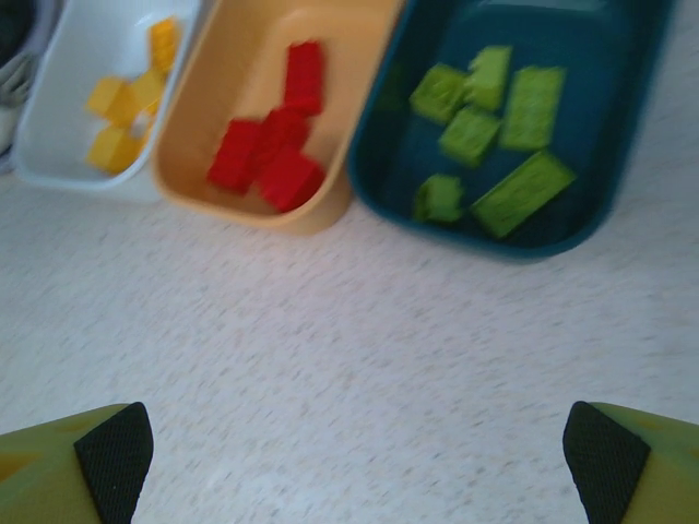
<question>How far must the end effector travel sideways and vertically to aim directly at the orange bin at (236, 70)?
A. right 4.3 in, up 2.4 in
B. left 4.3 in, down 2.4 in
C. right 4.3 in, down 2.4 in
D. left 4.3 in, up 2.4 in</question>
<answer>D</answer>
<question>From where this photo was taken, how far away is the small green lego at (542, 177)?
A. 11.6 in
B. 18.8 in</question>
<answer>A</answer>
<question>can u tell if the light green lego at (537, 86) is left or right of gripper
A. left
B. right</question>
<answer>B</answer>
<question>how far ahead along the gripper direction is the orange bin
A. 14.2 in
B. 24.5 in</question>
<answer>A</answer>
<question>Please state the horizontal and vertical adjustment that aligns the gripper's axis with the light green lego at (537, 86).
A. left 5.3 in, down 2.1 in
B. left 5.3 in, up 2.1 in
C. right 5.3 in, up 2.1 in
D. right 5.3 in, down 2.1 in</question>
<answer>C</answer>
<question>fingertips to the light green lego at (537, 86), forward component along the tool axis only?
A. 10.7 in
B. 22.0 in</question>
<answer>A</answer>
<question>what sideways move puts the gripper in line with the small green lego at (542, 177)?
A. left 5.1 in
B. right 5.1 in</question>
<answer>B</answer>
